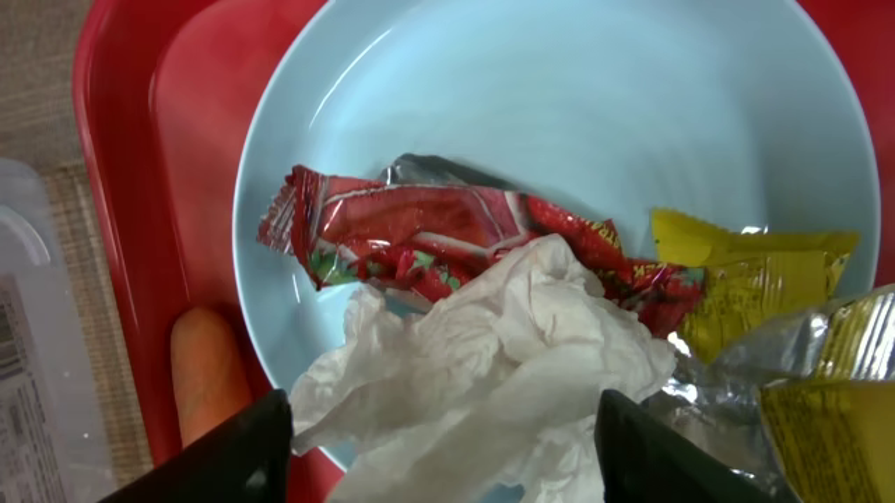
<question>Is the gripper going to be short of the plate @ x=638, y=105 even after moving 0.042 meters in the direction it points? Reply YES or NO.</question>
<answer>YES</answer>
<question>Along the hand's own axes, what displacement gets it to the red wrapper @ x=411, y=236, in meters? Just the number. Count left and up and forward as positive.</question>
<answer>(0.009, 0.022, 0.043)</answer>
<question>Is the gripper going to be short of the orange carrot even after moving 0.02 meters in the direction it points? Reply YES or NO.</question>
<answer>YES</answer>
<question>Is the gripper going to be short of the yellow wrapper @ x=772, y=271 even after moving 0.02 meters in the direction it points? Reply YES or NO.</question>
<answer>YES</answer>
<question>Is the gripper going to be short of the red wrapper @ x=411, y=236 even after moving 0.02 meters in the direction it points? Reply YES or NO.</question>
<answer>YES</answer>
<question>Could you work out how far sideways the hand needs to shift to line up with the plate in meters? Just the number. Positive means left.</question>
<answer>-0.061</answer>
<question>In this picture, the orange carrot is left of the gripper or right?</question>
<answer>left</answer>
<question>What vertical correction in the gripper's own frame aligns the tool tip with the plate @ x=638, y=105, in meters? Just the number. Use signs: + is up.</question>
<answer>0.051</answer>
